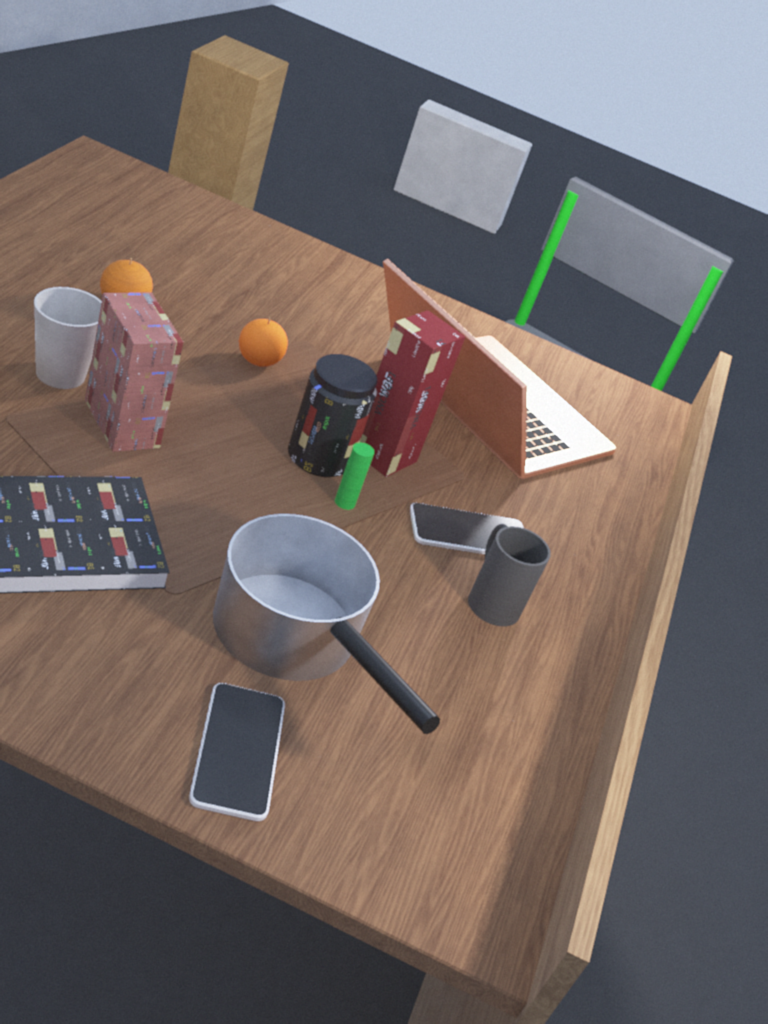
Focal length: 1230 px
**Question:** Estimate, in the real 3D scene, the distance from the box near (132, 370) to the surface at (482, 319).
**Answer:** About 80 centimeters

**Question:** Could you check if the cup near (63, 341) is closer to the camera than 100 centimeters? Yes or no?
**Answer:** No

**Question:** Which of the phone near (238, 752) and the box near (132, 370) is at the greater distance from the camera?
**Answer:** The box

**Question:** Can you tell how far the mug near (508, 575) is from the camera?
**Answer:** About 145 centimeters

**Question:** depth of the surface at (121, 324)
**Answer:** About 147 centimeters

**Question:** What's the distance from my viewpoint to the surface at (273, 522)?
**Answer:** About 139 centimeters

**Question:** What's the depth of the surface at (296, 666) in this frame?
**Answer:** About 132 centimeters

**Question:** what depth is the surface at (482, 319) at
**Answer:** About 210 centimeters

